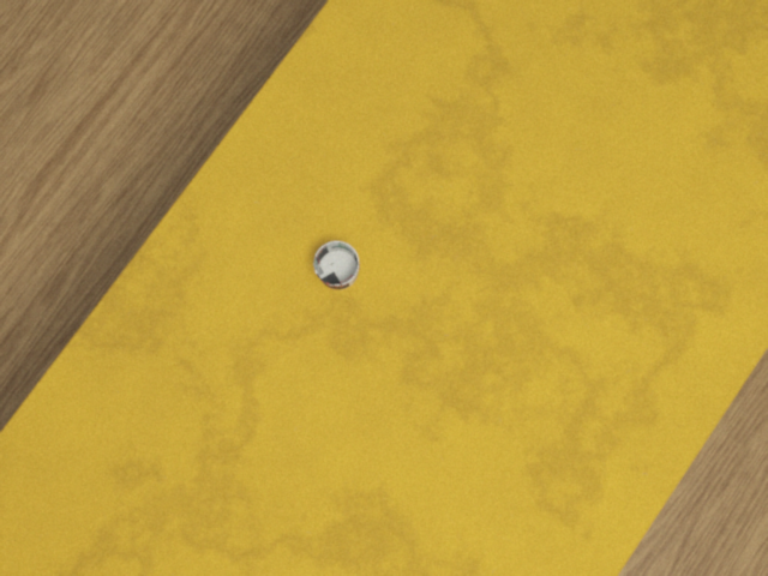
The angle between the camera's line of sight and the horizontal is 81°.
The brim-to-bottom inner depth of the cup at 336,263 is 0.039 metres.
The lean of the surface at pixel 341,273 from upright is 90°.
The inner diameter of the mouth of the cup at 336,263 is 0.045 metres.
